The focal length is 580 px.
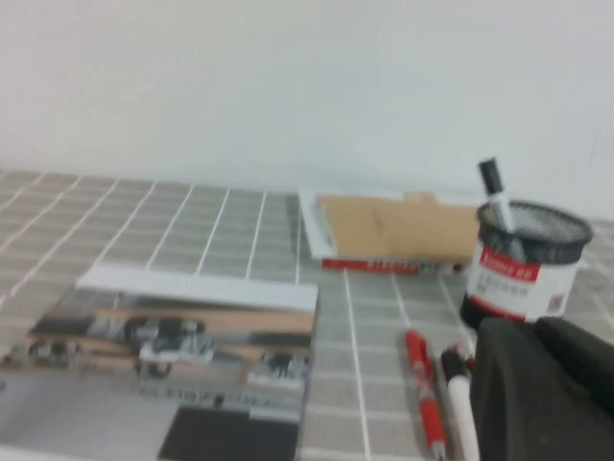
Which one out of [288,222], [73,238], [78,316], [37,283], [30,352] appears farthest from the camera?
[288,222]

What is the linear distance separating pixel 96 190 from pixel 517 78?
53.7cm

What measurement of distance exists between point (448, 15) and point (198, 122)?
1.084 ft

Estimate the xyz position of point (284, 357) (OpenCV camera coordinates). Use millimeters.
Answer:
(-13, 88, 431)

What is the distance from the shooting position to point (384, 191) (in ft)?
2.51

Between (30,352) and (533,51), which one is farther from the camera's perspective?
(533,51)

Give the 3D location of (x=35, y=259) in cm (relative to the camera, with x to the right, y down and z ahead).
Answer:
(-25.2, 2.0, 55.4)

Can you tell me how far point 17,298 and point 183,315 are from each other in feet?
0.46

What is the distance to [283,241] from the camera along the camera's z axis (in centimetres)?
63.4

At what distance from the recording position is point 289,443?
1.151ft

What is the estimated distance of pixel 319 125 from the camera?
74.6cm

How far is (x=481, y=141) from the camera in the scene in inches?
29.43

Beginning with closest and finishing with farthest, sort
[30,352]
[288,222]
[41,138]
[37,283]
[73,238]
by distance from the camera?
[30,352] < [37,283] < [73,238] < [288,222] < [41,138]

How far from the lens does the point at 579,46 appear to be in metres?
0.69

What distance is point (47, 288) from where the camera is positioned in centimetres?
50.6

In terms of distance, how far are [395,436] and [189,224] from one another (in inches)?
14.66

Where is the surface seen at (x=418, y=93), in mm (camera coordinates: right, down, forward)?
(145, -180, 723)

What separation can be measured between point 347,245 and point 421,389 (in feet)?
0.68

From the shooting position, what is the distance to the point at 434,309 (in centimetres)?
52.3

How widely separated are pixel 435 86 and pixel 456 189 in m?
0.14

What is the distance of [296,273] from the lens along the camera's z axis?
566 mm

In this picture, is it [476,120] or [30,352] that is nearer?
[30,352]
